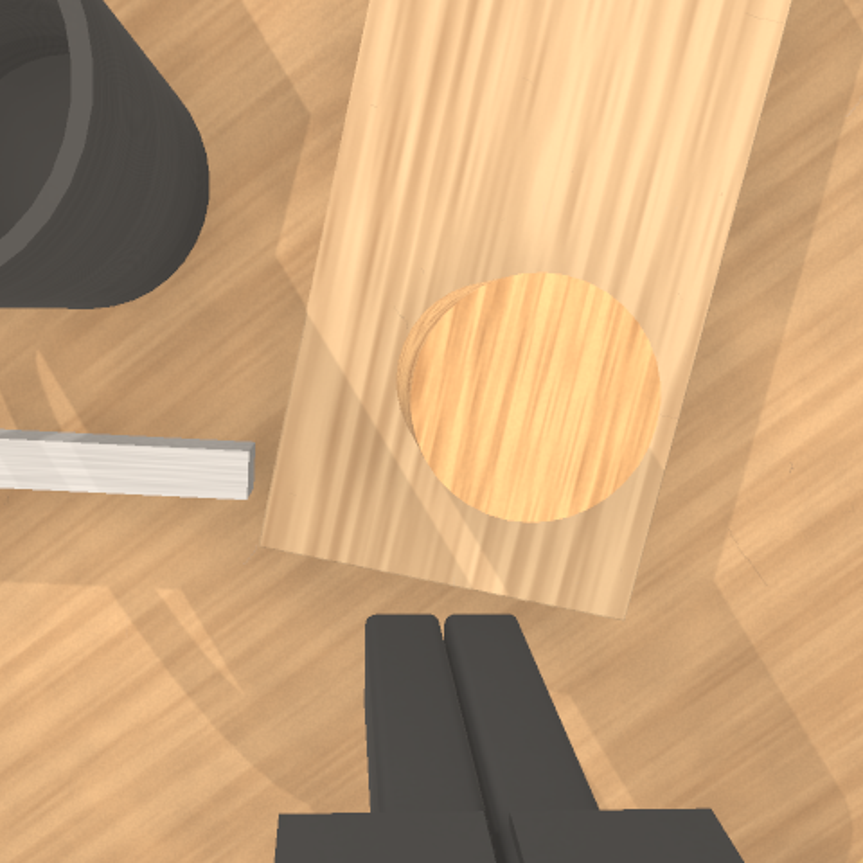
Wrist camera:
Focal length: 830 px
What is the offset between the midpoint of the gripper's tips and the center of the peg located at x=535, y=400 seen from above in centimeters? 4.7 cm
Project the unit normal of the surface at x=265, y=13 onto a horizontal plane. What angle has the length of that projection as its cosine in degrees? 90°
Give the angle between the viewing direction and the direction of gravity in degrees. 10°
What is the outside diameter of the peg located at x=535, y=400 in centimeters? 4.9 cm
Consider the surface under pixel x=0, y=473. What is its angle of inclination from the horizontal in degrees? 0°
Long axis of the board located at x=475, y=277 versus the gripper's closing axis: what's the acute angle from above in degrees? 78°
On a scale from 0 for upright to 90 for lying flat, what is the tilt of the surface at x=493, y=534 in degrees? 90°
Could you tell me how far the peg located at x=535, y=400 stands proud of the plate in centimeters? 4.6 cm
